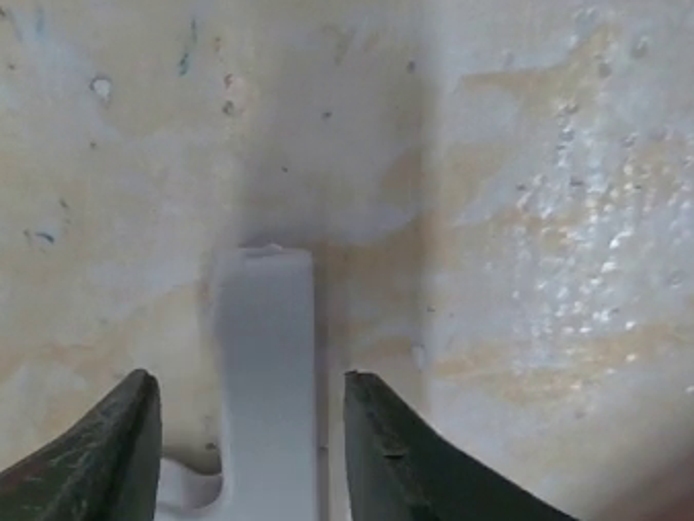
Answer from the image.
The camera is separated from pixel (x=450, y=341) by 6.6 inches.
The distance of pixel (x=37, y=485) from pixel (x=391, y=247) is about 3.6 inches.
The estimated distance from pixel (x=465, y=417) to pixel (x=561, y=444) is 0.8 inches.
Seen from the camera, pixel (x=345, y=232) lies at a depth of 6.4 inches.
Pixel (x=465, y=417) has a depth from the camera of 6.8 inches.
